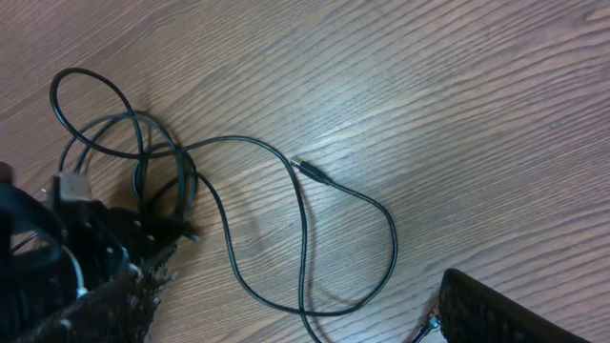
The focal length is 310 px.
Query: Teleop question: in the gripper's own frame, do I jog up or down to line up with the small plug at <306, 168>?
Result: Down
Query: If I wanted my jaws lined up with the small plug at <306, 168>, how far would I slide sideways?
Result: Right: 0.3 cm
